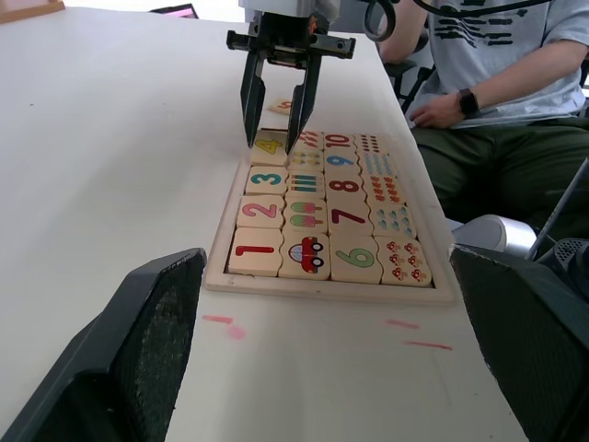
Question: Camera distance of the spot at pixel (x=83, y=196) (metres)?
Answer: 0.239 m.

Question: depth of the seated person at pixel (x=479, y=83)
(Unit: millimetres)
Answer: 903 mm.

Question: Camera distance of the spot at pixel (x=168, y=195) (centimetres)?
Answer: 24.8 cm.

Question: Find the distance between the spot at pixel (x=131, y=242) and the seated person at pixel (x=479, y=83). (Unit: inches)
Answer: 37.7 in.

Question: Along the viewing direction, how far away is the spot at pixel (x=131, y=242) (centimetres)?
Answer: 20.8 cm.

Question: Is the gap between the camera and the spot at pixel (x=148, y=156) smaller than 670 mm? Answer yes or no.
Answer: Yes.

